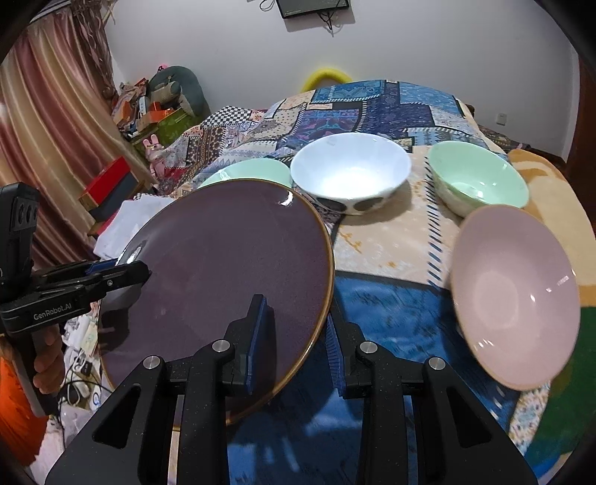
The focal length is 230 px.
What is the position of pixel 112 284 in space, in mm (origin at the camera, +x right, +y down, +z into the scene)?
(-143, 29, 141)

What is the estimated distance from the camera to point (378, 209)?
0.25 meters

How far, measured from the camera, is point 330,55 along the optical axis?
1037 mm

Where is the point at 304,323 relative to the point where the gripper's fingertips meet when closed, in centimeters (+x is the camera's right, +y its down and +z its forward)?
(0.5, 0.0, -2.1)

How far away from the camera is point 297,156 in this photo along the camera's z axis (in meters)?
0.28

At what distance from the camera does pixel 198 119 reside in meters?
1.45

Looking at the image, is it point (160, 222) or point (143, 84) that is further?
point (143, 84)

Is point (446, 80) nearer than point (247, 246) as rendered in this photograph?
No

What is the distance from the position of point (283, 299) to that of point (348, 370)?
62 millimetres

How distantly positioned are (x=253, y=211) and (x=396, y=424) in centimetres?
15.8

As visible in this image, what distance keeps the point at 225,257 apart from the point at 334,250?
0.11 metres

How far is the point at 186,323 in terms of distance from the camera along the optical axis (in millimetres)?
137

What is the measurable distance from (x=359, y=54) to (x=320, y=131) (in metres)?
1.03

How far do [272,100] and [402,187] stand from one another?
150.3 cm

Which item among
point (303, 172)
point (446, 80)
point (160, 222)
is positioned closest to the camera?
point (160, 222)

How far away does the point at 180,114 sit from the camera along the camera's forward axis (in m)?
1.31

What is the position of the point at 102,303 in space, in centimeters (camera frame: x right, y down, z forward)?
(-16.8, 4.9, 14.9)

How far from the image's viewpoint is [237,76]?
125.9cm

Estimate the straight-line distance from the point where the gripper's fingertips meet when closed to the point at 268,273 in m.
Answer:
0.03

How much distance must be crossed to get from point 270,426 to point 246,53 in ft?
5.76

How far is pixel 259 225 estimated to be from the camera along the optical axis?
0.16 metres

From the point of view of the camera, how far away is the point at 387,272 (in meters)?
0.19

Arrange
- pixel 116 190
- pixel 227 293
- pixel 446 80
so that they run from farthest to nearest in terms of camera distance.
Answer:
pixel 446 80 > pixel 116 190 > pixel 227 293

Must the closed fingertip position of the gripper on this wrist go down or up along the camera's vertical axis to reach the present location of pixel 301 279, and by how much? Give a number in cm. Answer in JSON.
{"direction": "up", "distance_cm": 1.9}

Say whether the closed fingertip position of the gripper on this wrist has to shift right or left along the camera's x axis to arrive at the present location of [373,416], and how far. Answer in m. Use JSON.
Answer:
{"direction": "right", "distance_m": 0.021}

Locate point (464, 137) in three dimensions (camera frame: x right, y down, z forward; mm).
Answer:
(371, -236, 348)

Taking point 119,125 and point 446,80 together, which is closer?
point 446,80
